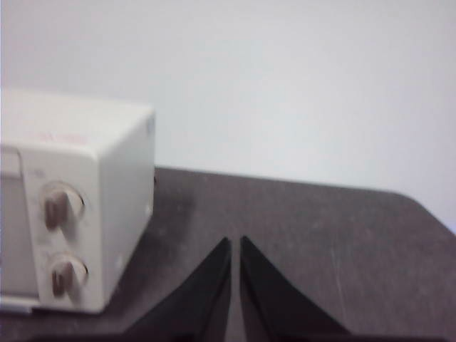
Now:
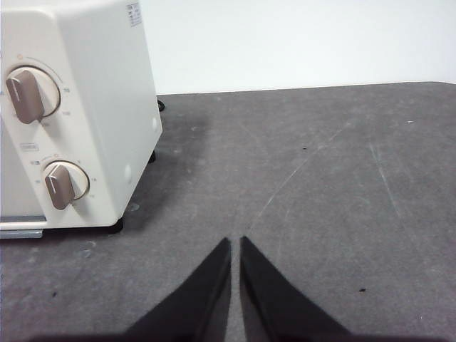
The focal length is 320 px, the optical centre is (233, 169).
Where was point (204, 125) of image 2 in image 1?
[189, 206]
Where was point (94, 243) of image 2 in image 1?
[77, 325]
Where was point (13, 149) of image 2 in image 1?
[30, 242]
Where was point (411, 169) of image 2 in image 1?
[362, 283]
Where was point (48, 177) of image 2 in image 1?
[55, 272]
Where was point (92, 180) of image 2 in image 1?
[91, 275]
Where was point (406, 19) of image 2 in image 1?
[374, 138]
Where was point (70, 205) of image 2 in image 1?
[65, 293]
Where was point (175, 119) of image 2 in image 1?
[164, 195]
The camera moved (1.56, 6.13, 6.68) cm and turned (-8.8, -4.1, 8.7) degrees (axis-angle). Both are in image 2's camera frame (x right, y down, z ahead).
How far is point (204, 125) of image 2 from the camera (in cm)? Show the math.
Match in image 1: (189, 206)
Lens distortion: small
With the camera's turn undone = (189, 206) rotated by (8.8, 4.1, -8.7) degrees = (215, 161)
Parallax in y = 161 − 125 = 36 px
Pixels from centre = 161 − 169 = -8 px
Depth = (focal length × move down − pixels from centre × move ahead) ÷ parallax = (320 × 6.13 − (-8) × 6.68) ÷ 36 = (1961.6 − (-53.44)) ÷ 36 = 2015.04 ÷ 36 = 56.0 cm
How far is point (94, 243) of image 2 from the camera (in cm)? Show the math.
Match in image 1: (77, 325)
Lens distortion: small
With the camera's turn undone = (77, 325) rotated by (8.8, 4.1, -8.7) degrees = (132, 282)
Parallax in y = 282 − 243 = 39 px
Pixels from centre = 282 − 169 = 113 px
Depth = (focal length × move down − pixels from centre × move ahead) ÷ parallax = (320 × 6.13 − 113 × 6.68) ÷ 39 = (1961.6 − 754.84) ÷ 39 = 1206.76 ÷ 39 = 30.9 cm
